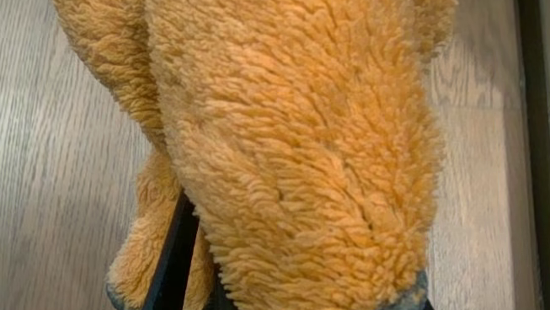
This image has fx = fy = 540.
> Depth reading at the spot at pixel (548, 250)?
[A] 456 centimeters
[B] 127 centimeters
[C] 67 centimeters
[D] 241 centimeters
[C] 67 centimeters
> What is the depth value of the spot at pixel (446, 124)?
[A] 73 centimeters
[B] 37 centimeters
[A] 73 centimeters
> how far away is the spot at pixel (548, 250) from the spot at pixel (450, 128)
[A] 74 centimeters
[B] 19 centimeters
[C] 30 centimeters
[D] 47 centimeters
[B] 19 centimeters
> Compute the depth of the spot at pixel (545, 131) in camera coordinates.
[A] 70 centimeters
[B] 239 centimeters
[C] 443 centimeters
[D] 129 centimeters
[A] 70 centimeters
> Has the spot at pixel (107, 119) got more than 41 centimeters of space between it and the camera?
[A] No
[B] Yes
[B] Yes
